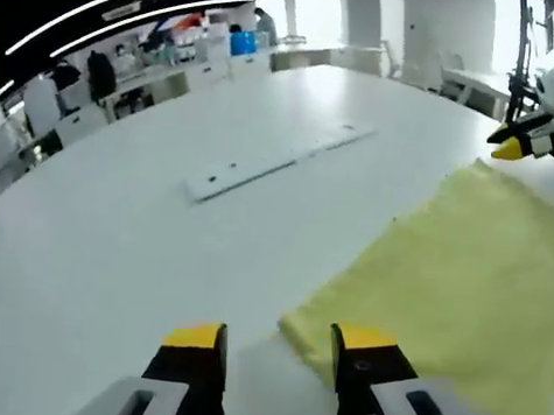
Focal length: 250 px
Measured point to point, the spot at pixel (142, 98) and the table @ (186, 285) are 459.3 cm apart.
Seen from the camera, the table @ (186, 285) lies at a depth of 17.4 cm.
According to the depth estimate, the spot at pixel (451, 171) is 26.3 cm from the camera.
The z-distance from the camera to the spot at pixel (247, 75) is 196.8 cm.
